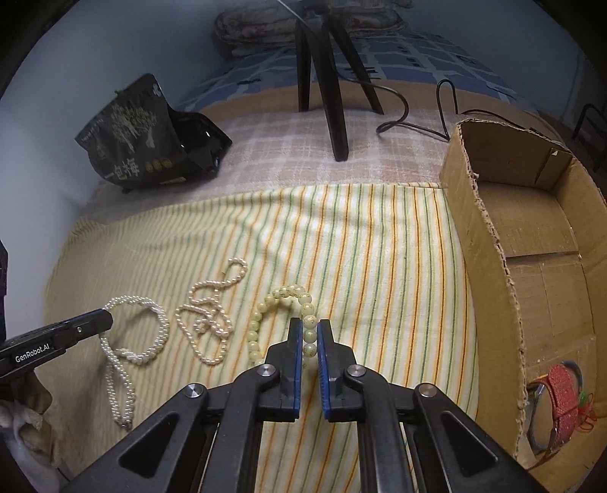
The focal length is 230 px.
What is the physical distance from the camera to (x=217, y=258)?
18.6cm

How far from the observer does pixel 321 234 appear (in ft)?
0.57

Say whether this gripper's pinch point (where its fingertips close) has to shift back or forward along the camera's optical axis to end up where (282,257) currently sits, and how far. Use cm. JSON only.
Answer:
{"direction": "forward", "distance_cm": 4.4}

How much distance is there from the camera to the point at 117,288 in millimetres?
204

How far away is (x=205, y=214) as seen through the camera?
0.21 metres

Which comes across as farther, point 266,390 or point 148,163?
point 148,163

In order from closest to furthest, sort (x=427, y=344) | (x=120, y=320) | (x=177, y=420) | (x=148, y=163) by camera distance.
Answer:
(x=177, y=420), (x=427, y=344), (x=120, y=320), (x=148, y=163)

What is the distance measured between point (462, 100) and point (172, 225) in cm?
44.5

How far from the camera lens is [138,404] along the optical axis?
0.14 meters

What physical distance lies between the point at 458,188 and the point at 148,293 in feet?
0.90

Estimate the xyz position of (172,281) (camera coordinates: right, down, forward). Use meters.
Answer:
(-0.122, 0.017, 0.189)

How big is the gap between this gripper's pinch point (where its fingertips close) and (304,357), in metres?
0.02

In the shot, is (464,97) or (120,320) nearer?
(120,320)

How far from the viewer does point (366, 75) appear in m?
0.20

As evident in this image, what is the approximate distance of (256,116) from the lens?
0.29m

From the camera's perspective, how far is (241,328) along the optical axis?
157mm

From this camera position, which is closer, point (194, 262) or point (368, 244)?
point (368, 244)

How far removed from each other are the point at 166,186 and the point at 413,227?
0.971 feet

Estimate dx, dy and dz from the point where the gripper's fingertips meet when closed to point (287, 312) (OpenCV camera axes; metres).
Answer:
(-0.013, -0.004, 0.027)

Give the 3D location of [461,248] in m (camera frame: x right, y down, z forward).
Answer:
(0.115, -0.011, 0.145)

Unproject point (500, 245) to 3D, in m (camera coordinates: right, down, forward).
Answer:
(0.090, -0.008, 0.079)

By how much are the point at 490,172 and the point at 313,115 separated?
0.724 feet

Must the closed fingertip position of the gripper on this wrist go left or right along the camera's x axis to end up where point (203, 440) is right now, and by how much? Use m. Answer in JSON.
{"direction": "left", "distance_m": 0.033}

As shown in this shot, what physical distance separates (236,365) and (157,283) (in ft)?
0.39

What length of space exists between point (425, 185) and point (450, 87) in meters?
0.33

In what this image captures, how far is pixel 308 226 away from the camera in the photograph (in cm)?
17.8

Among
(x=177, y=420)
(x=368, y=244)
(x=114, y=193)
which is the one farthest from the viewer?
(x=114, y=193)
